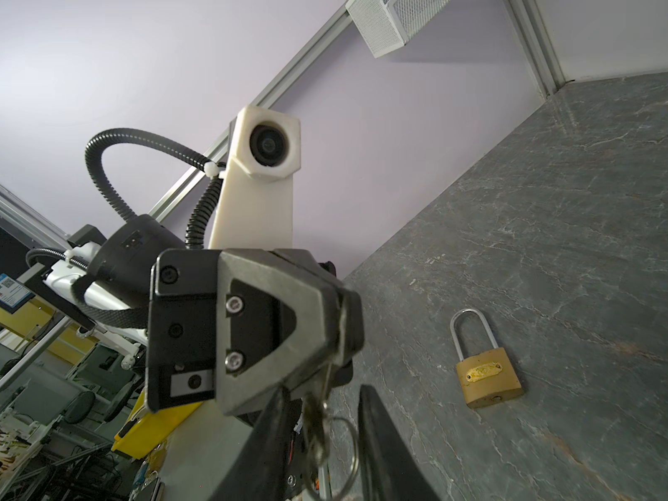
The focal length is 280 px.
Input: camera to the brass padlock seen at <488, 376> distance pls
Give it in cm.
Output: about 30.6 cm
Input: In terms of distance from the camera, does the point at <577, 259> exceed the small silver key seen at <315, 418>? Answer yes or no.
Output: yes
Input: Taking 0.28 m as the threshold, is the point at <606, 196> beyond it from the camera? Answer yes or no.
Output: yes
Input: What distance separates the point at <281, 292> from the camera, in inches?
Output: about 3.7 in
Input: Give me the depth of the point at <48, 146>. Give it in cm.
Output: about 53.9 cm
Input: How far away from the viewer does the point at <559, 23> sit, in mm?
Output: about 543 mm
